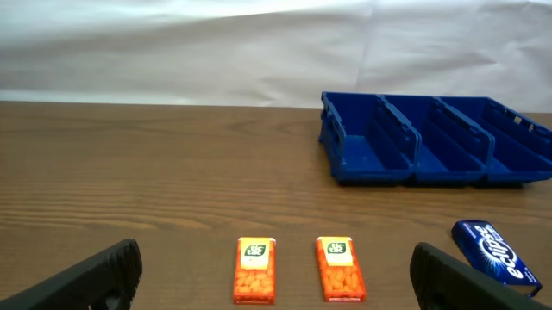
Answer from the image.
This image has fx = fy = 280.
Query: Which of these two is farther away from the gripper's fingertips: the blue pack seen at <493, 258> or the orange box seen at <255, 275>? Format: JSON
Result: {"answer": "blue pack"}
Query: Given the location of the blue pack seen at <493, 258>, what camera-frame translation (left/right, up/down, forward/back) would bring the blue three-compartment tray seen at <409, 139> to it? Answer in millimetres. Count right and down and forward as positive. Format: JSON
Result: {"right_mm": 32, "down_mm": 121, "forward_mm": -100}
